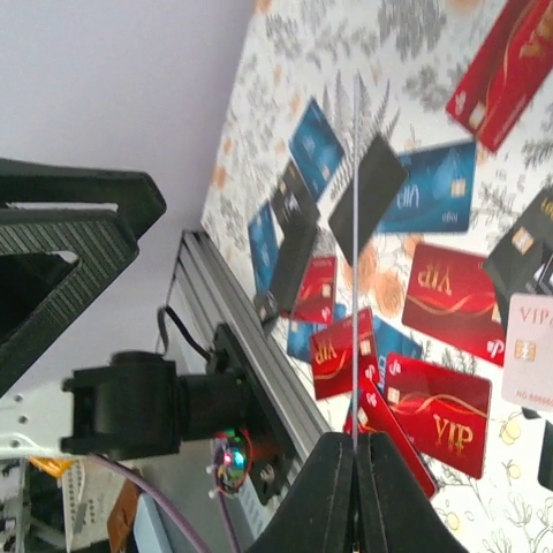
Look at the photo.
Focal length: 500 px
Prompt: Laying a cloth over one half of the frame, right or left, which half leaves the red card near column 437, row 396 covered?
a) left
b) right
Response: b

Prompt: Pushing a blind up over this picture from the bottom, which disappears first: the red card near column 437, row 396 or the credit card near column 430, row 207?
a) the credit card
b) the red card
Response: b

